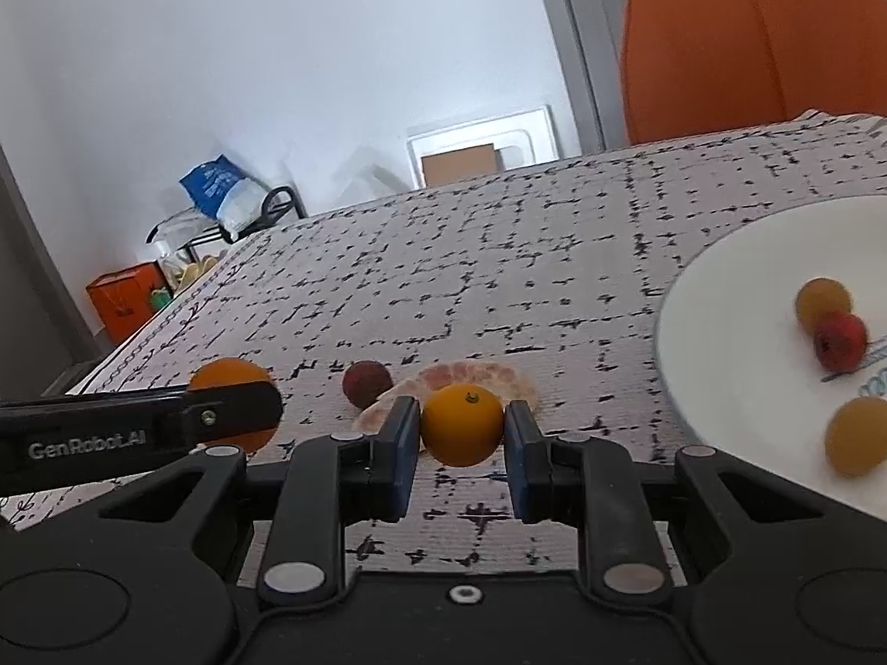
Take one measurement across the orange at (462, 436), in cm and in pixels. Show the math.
Actual size ≈ 1.9 cm
Edges: (462, 384), (462, 466)
Apparent size = 466 - 384 = 82 px
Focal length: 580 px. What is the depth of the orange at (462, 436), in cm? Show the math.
Distance = focal length · actual size / apparent size = 580 · 1.9 / 82 = 13.4 cm
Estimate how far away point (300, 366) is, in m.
0.333
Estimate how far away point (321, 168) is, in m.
1.944
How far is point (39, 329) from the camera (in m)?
2.166
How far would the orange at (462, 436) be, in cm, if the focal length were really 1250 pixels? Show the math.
Distance = focal length · actual size / apparent size = 1250 · 1.9 / 82 = 29.0 cm
